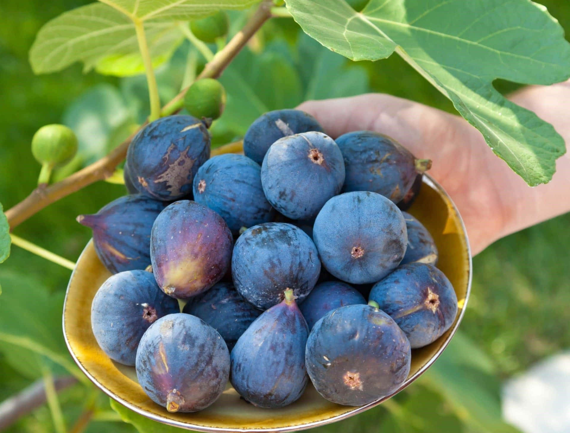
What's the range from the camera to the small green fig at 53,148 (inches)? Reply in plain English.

The depth of the small green fig at 53,148 is 20.3 inches.

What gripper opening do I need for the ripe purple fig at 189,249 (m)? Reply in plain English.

The physical width of the ripe purple fig at 189,249 comes out to 0.041 metres.

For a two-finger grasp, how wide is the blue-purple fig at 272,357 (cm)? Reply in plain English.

In reality, the blue-purple fig at 272,357 is 3.5 centimetres wide.

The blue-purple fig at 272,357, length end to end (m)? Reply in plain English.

The longest side of the blue-purple fig at 272,357 is approximately 0.060 metres.

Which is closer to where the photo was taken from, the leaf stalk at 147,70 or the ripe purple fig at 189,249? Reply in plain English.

Measured from the camera, the closer of the leaf stalk at 147,70 and the ripe purple fig at 189,249 is the ripe purple fig.

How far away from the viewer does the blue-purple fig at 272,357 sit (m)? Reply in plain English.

The range from the camera to the blue-purple fig at 272,357 is 0.418 metres.

